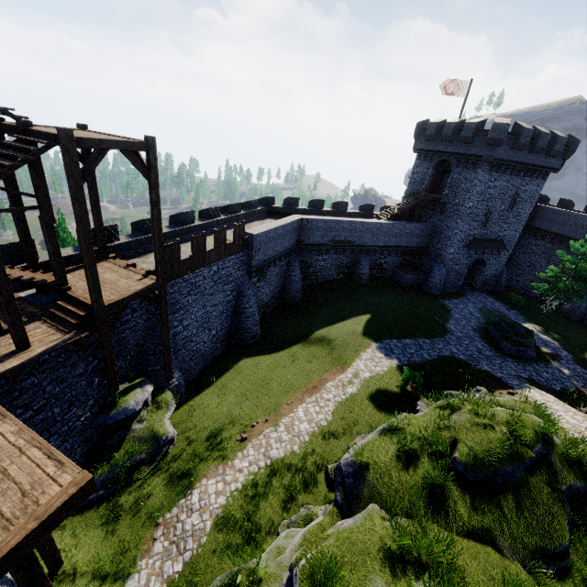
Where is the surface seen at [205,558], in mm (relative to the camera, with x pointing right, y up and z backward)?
(-2961, -8945, -9922)

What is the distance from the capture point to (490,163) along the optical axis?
1105 inches

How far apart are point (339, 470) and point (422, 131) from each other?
37.4 meters

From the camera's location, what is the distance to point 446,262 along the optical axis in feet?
107

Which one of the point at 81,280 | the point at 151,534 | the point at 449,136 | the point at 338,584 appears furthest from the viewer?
the point at 449,136

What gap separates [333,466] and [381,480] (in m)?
5.00

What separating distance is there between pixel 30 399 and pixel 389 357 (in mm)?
19452

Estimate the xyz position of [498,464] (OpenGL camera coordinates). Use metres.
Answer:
(6.00, -5.01, -8.59)

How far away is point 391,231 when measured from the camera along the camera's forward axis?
31891 mm

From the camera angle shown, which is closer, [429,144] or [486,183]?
[486,183]

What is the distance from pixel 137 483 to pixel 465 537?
39.4ft

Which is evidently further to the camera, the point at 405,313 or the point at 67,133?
the point at 405,313

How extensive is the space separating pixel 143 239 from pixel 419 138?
108ft

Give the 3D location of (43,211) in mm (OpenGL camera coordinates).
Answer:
(-8742, 2871, -10266)

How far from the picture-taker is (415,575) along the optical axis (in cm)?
641

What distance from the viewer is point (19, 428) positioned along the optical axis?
726 cm

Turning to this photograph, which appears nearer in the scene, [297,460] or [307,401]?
[297,460]

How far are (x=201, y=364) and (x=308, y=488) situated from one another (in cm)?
1171

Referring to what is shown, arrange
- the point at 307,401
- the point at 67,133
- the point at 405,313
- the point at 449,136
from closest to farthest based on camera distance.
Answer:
the point at 67,133
the point at 307,401
the point at 405,313
the point at 449,136

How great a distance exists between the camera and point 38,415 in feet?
33.3

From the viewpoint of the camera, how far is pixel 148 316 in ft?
49.5

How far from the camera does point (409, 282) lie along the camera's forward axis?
33844 mm

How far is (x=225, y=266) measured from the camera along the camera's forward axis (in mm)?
19891
